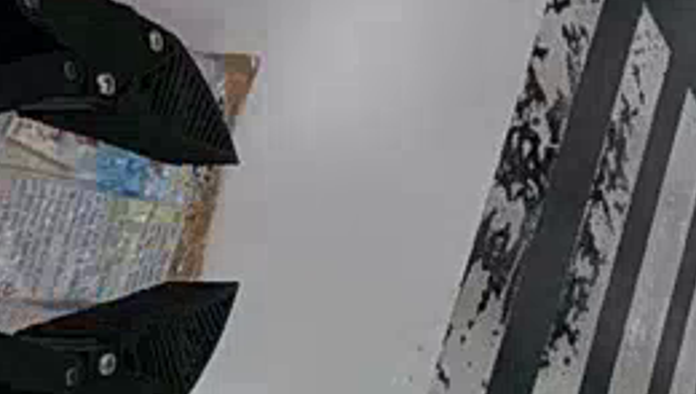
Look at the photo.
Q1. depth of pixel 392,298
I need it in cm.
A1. 51.4cm

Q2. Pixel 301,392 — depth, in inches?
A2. 18.0in

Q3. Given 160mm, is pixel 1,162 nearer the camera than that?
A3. no

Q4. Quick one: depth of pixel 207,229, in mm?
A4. 369mm

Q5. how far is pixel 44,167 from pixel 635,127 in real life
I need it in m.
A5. 2.691m

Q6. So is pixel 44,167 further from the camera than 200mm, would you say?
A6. yes

